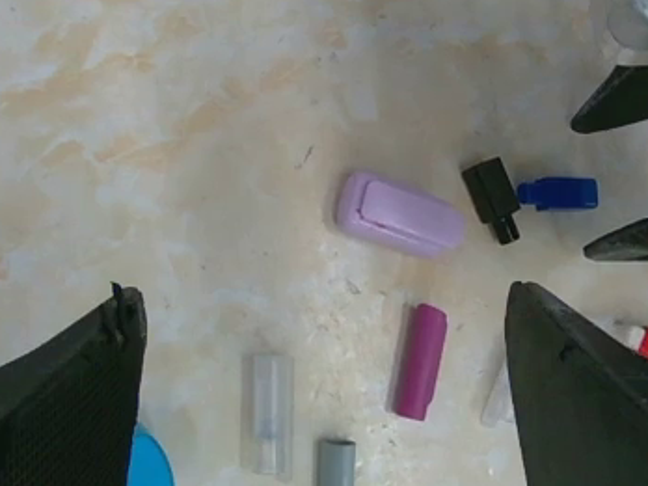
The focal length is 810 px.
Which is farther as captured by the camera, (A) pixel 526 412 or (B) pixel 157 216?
(B) pixel 157 216

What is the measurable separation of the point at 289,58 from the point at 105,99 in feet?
0.23

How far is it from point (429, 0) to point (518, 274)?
0.385 ft

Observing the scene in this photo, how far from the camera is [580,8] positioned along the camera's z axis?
34.9cm

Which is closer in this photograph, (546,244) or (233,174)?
(233,174)

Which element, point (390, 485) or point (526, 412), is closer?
point (526, 412)

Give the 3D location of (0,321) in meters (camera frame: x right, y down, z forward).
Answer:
(-0.104, 0.025, 0.261)

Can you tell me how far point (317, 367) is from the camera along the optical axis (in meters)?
0.30

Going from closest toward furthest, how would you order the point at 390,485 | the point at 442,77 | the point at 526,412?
the point at 526,412 → the point at 390,485 → the point at 442,77

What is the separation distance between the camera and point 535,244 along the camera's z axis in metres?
0.33

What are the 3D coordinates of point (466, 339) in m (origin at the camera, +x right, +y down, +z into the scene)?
(0.056, 0.037, 0.317)

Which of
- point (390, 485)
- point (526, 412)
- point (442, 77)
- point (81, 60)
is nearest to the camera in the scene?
point (526, 412)

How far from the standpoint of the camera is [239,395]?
0.935 ft

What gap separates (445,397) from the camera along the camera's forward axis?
312 mm

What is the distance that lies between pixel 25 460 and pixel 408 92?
0.25m

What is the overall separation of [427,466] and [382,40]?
0.542ft

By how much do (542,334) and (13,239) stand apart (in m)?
0.19

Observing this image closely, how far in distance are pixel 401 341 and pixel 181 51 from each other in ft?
0.44

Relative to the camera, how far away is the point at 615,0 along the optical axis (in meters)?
0.17

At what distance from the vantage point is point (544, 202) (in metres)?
0.32

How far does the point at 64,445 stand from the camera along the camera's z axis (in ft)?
0.33

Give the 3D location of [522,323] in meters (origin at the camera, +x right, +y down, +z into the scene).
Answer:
(0.034, 0.013, 0.138)

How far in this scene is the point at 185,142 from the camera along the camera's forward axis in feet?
0.94
